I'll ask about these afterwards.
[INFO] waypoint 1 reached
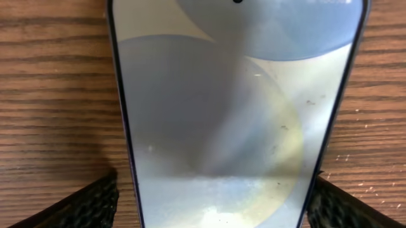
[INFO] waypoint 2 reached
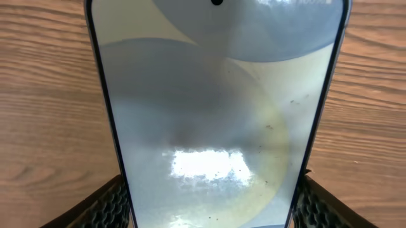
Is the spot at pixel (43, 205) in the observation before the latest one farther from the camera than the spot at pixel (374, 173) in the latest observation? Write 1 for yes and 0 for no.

0

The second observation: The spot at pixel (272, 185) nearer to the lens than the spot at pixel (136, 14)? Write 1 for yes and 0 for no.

0

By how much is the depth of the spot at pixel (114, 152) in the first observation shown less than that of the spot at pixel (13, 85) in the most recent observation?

7.9 cm.

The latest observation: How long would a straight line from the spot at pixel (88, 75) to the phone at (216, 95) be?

13.2 cm.

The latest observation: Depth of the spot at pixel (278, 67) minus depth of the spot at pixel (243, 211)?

-2.6 cm.

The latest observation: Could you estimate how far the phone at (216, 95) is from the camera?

7.4 cm.

